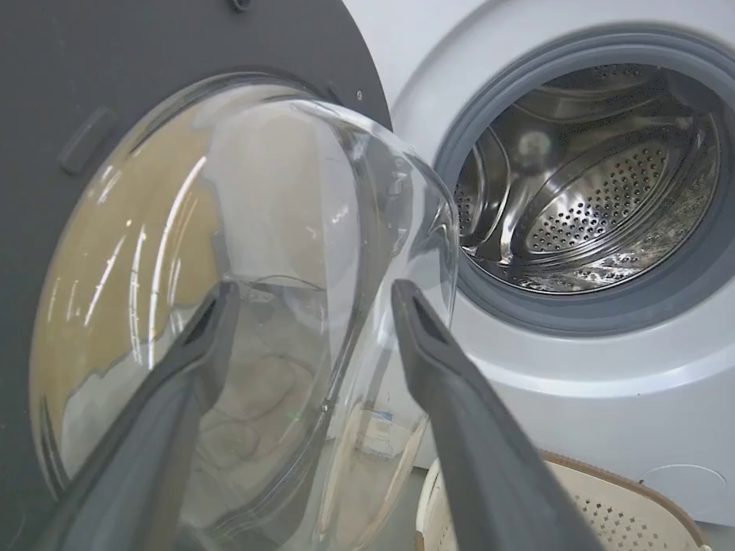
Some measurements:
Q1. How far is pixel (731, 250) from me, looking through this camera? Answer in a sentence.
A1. The camera depth at pixel (731, 250) is 41.9cm.

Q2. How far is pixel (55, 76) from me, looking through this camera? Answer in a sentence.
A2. The camera depth at pixel (55, 76) is 12.1cm.

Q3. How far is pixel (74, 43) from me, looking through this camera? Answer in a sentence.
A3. The camera depth at pixel (74, 43) is 12.5cm.

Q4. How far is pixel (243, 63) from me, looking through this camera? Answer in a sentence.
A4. The camera depth at pixel (243, 63) is 18.8cm.

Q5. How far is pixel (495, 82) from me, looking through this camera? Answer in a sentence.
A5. The camera depth at pixel (495, 82) is 39.5cm.

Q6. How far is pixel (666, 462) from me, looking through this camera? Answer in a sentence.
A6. The camera depth at pixel (666, 462) is 53.6cm.

